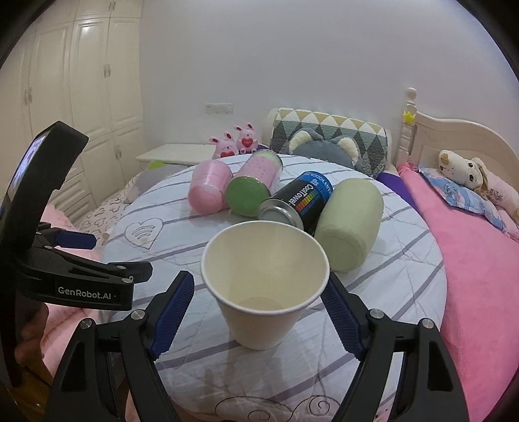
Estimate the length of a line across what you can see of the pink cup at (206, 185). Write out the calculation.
Actual size: about 5.2 cm
Edges: (190, 182), (225, 190)
Apparent size = sqrt((225 - 190)^2 + (190 - 182)^2) = 36 px
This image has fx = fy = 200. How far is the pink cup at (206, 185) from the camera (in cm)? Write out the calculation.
Distance from the camera = focal length * actual size / apparent size = 200 * 5.2 / 36 = 28.9 cm
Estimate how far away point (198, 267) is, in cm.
21.1
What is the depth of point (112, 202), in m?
1.170
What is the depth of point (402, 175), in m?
0.888
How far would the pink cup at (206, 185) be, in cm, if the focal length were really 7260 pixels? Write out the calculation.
Distance from the camera = focal length * actual size / apparent size = 7260 * 5.2 / 36 = 1048.7 cm
